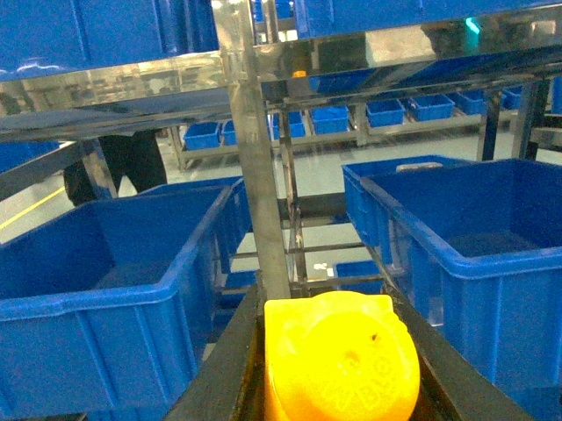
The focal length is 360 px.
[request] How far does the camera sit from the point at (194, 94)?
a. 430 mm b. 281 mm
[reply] a
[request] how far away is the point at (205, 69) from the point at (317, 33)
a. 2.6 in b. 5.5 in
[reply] b
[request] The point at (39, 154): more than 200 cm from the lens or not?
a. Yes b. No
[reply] b
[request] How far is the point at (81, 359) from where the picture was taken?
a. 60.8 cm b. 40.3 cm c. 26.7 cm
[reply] b
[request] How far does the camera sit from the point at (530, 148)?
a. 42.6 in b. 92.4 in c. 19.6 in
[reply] a
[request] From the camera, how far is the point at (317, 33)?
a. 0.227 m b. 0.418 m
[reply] b
